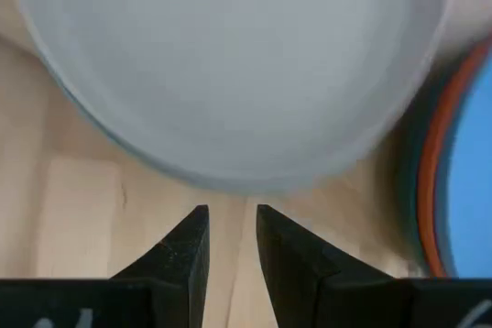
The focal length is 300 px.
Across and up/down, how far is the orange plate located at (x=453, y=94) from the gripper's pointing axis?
12.1 centimeters right, 3.5 centimeters up
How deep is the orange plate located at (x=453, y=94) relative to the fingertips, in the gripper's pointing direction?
Approx. 6.7 centimeters
